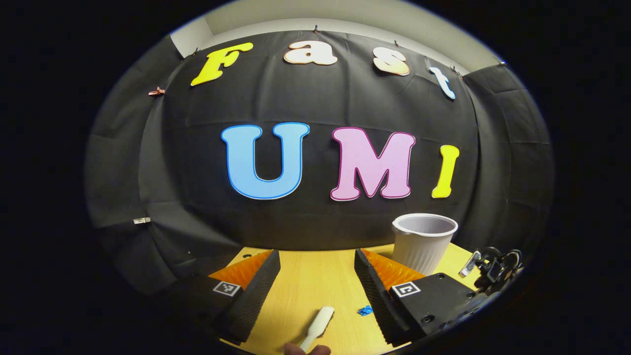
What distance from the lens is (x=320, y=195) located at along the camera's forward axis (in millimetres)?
517

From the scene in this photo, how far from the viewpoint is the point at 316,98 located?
436 millimetres

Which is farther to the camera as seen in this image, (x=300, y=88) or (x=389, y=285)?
(x=300, y=88)

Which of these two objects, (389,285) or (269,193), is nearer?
(389,285)

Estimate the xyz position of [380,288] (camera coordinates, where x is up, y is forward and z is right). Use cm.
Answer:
(-7.4, 6.7, 3.9)

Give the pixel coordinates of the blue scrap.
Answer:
(365, 310)

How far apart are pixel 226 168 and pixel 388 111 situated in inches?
23.43

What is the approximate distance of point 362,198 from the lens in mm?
527

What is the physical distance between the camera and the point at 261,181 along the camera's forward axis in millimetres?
478

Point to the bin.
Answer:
(424, 241)

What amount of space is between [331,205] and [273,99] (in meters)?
0.440

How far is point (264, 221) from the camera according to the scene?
526mm

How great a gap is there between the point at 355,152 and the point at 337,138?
0.252 ft

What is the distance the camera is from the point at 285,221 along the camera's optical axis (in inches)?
20.91

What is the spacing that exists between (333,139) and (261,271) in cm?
45.3

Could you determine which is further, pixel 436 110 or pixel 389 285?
pixel 436 110

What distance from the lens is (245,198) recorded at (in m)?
0.499

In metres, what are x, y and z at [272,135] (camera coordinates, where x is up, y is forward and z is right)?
(0.155, 0.461, -0.134)

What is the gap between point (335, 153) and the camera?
1.599ft
